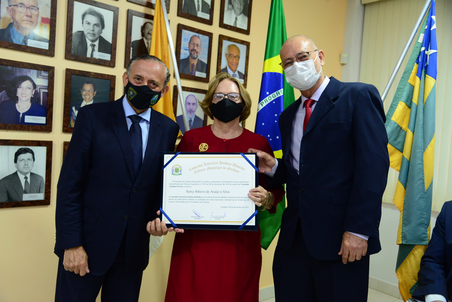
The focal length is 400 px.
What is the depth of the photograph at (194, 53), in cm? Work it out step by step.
Endpoints: (195, 28), (191, 79)
Real size ≈ 35.6 cm
Apparent size = √((195 − 191)² + (79 − 28)²) = 51 px
Depth = focal length × real size ÷ apparent size = 400 × 35.6 ÷ 51 = 279.2 cm
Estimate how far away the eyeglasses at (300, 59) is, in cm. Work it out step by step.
Endpoints: (280, 65), (317, 49)
Real size ≈ 16.1 cm
Apparent size = √((317 − 280)² + (65 − 49)²) = 40 px
Depth = focal length × real size ÷ apparent size = 400 × 16.1 ÷ 40 = 161.0 cm
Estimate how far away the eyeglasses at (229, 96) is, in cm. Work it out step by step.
Endpoints: (212, 97), (240, 97)
Real size ≈ 13.0 cm
Apparent size = 240 − 212 = 28 px
Depth = focal length × real size ÷ apparent size = 400 × 13.0 ÷ 28 = 185.7 cm
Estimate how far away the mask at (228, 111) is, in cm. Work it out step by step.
Endpoints: (209, 107), (243, 107)
Real size ≈ 15.5 cm
Apparent size = 243 − 209 = 34 px
Depth = focal length × real size ÷ apparent size = 400 × 15.5 ÷ 34 = 182.4 cm
